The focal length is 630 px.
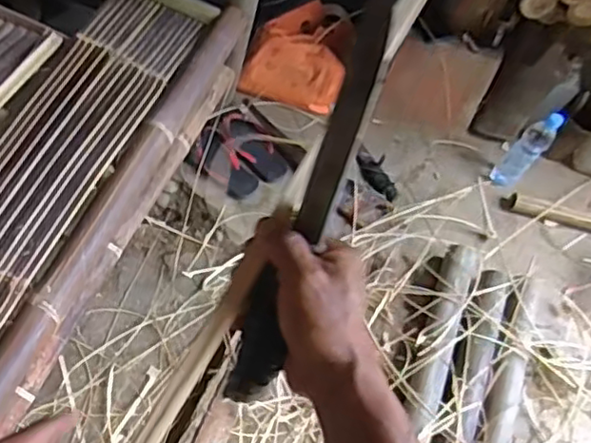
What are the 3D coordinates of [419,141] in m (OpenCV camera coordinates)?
(0.286, -0.182, 1.746)

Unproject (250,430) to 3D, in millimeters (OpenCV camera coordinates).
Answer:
(-96, 447, 1299)

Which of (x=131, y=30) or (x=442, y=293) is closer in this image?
(x=131, y=30)

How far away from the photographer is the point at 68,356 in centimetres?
131.3

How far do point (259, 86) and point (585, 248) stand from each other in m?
0.880

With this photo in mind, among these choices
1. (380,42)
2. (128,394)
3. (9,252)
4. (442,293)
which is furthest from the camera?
(442,293)

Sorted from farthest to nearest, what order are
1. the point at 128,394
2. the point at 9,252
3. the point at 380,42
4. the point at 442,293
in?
the point at 442,293 → the point at 128,394 → the point at 9,252 → the point at 380,42

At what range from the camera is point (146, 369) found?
133.9cm

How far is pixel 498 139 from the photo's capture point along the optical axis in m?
1.792

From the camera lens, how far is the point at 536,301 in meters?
1.564

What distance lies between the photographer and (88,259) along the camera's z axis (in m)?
1.128

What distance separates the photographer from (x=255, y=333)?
44.5 cm

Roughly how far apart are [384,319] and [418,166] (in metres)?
0.426

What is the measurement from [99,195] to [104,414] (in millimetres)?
477

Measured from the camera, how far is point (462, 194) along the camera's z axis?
1.683 m

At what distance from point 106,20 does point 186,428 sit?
0.873 metres

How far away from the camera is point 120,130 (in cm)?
125.0

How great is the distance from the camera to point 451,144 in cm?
175.7

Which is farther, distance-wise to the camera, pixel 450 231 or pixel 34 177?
pixel 450 231

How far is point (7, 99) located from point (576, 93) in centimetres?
128.5

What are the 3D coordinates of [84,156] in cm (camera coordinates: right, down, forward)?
(-41.4, -12.6, 120.8)

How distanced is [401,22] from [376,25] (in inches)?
4.01

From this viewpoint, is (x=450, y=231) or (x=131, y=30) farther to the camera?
(x=450, y=231)
